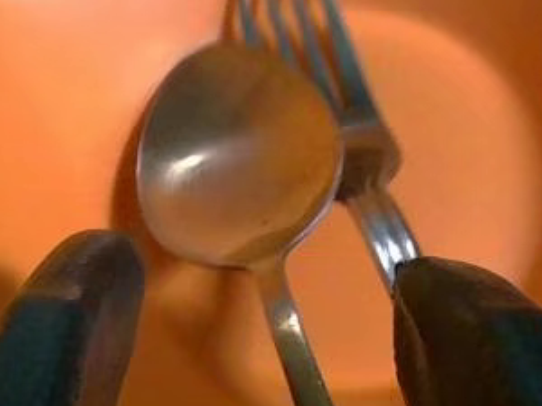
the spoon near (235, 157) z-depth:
15 cm
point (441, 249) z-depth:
16 cm
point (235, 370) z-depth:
14 cm
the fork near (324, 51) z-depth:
17 cm
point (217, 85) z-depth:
16 cm
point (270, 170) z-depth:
15 cm
